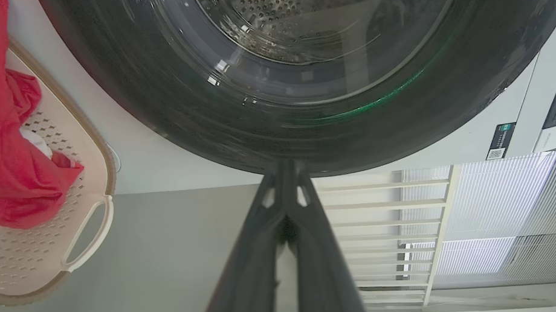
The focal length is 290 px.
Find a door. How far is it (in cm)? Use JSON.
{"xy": [285, 67], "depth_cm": 36.8}
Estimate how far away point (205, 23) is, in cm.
34.6
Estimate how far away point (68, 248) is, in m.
0.356
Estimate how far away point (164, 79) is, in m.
0.326
